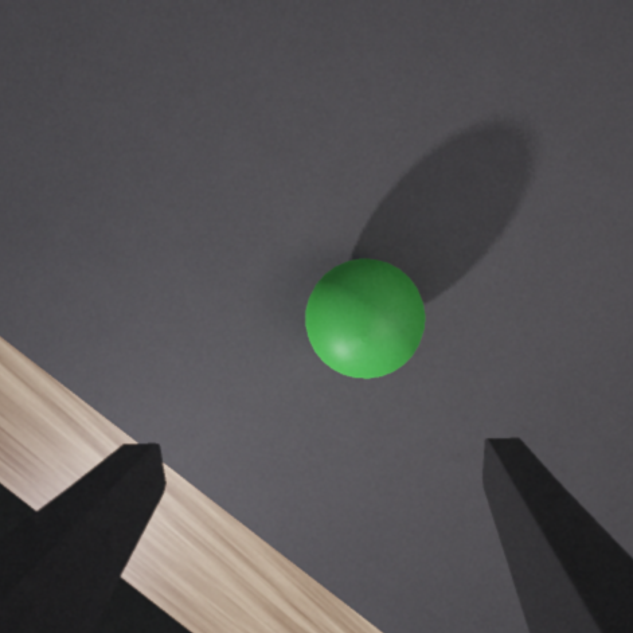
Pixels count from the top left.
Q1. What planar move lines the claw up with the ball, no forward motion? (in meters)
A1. Approximately 0.009 meters right and 0.010 meters up.

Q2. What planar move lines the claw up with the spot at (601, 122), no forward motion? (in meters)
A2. Approximately 0.106 meters right and 0.079 meters up.

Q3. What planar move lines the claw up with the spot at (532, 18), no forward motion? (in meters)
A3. Approximately 0.073 meters right and 0.116 meters up.

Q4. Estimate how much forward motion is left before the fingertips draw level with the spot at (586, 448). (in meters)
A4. I'd say 0.121 meters.

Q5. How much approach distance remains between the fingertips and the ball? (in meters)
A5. Roughly 0.073 meters ahead of the tips.

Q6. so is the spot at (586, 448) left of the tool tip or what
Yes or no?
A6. No

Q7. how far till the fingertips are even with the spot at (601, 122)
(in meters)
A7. It's 0.119 meters.

